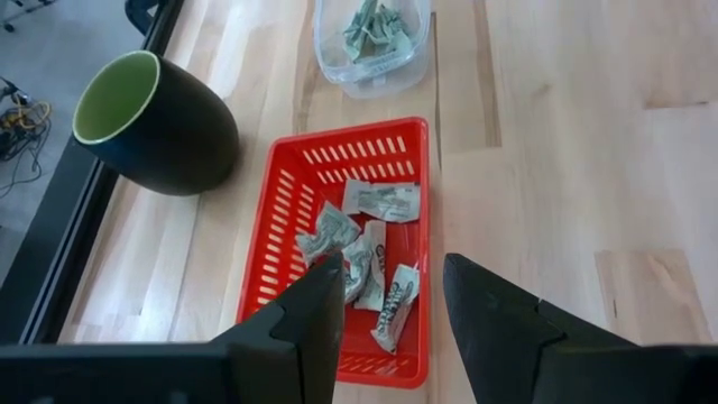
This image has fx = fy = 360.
How far is the red plastic basket at pixel (283, 212) from my fingertips?
Approx. 6.3 inches

